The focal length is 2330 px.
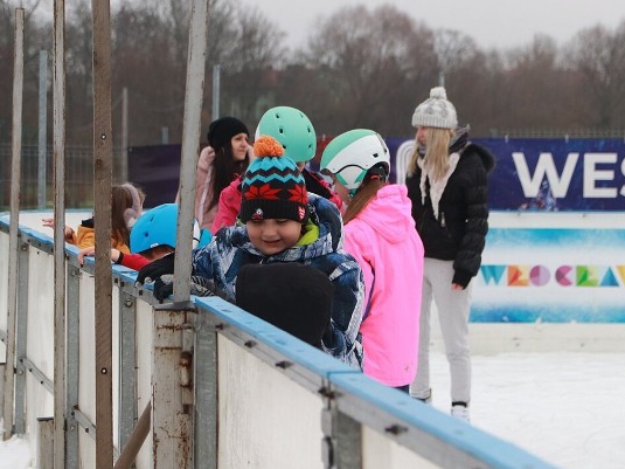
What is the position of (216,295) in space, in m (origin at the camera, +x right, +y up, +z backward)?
(-0.26, -0.17, -6.45)

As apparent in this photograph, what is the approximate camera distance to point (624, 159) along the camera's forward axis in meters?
21.4

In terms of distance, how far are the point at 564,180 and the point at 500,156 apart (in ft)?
2.07

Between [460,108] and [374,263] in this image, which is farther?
[460,108]

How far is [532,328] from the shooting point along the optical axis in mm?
20859

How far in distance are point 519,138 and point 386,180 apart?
12929mm

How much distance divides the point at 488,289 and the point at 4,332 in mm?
5687

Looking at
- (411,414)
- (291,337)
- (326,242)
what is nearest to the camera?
(411,414)

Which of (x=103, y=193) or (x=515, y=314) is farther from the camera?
(x=515, y=314)

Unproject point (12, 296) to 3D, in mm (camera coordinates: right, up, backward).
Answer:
(-1843, -381, -14302)

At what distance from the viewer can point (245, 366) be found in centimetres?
521

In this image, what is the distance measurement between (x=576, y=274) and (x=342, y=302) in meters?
14.9

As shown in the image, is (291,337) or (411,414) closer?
(411,414)

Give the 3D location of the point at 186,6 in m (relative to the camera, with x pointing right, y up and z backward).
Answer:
(-2.44, 4.40, -45.01)

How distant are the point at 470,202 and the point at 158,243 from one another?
189 inches

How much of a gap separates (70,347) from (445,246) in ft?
11.7

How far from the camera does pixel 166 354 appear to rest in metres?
6.06

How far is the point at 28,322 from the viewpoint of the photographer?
1396cm

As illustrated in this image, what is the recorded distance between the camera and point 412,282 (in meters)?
8.24

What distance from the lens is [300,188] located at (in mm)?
6225

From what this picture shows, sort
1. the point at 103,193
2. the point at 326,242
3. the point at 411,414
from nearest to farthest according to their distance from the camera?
the point at 411,414
the point at 326,242
the point at 103,193

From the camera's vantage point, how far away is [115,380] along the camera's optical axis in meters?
8.84

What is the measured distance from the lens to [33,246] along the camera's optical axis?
1358 cm
